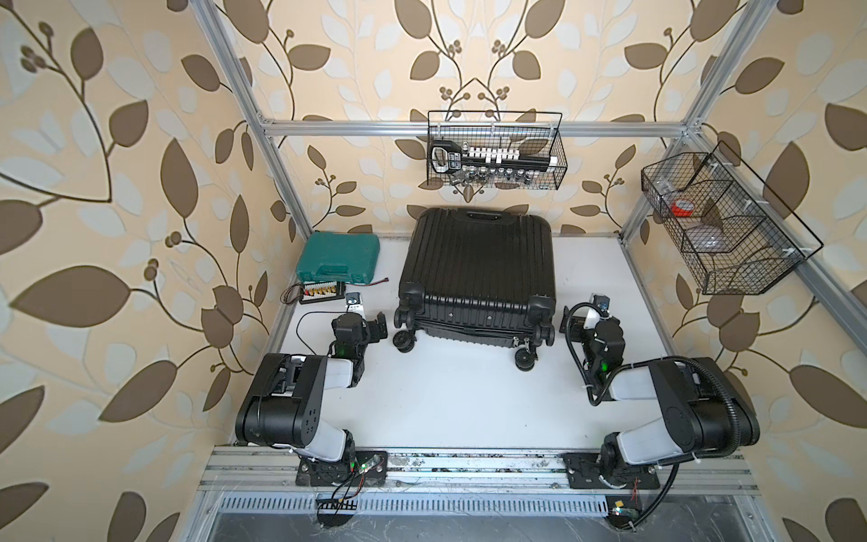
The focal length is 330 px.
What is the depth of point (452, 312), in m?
0.82
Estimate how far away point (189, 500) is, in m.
0.73
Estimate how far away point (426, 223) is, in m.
0.97
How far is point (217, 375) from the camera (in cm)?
79.8
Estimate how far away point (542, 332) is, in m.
0.78
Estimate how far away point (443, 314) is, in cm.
83.1
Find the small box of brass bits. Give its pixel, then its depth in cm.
(312, 292), 105.7 cm
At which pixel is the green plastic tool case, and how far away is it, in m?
(323, 257), 1.134 m
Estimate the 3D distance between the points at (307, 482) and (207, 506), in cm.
21.1
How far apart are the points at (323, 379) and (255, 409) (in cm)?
9.4
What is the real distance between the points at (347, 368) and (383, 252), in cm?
59.1
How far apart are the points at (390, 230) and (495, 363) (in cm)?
64.1
